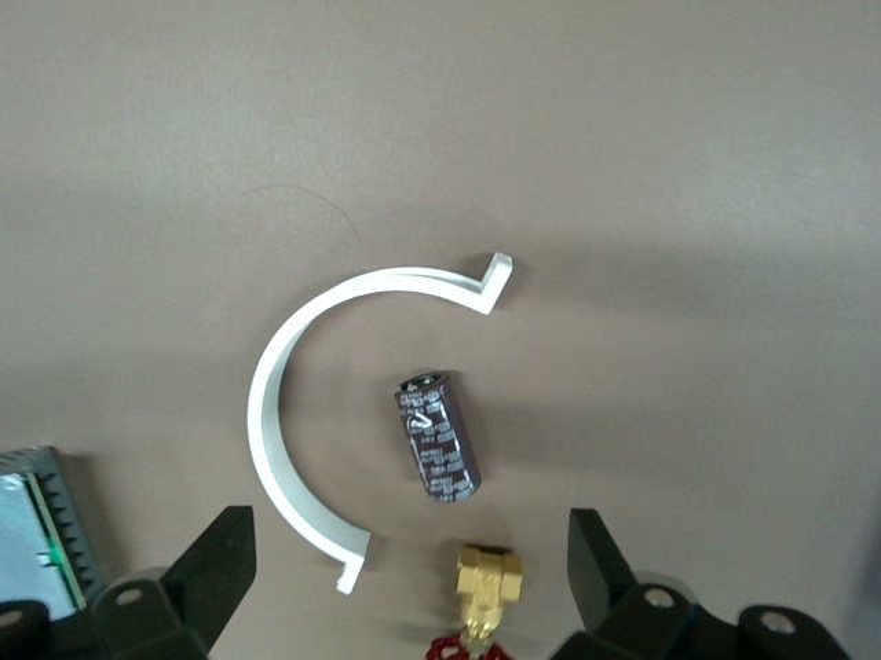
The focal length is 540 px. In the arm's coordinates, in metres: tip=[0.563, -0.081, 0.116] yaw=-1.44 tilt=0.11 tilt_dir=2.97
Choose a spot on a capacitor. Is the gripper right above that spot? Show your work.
Capacitor: at (437, 436)
Spot straight below the gripper: (430, 423)
Gap right in the image: about 0.003 m
Gap up in the image: about -0.006 m
Image right, in the arm's axes = (cos(yaw), sin(yaw)) = (cos(-1.44), sin(-1.44)) = (0.130, -0.991)
Image up, in the arm's axes = (-sin(yaw), cos(yaw)) = (0.991, 0.130)
Move = gap right * image right + gap up * image up = 0.003 * (0.130, -0.991) + (-0.006) * (0.991, 0.130) = (-0.006, -0.004) m
Goal = tip + move = (0.563, -0.081) + (-0.006, -0.004) = (0.557, -0.085) m
Length of the move = sqrt((-0.006)^2 + (-0.004)^2) = 0.007 m
Lined up (within 0.02 m)? 0.007 < 0.02, so yes
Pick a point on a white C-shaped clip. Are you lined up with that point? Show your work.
White C-shaped clip: at (266, 428)
Spot straight below the gripper: (430, 423)
Gap right in the image: about -0.085 m
Gap up in the image: about -0.006 m
Image right, in the arm's axes = (cos(yaw), sin(yaw)) = (cos(-1.44), sin(-1.44)) = (0.130, -0.991)
Image up, in the arm's axes = (-sin(yaw), cos(yaw)) = (0.991, 0.130)
Move = gap right * image right + gap up * image up = -0.085 * (0.130, -0.991) + (-0.006) * (0.991, 0.130) = (-0.017, 0.083) m
Goal = tip + move = (0.563, -0.081) + (-0.017, 0.083) = (0.546, 0.002) m
Length of the move = sqrt((-0.017)^2 + 0.083^2) = 0.085 m
Lined up (within 0.02 m)? 0.085 >= 0.02, so no
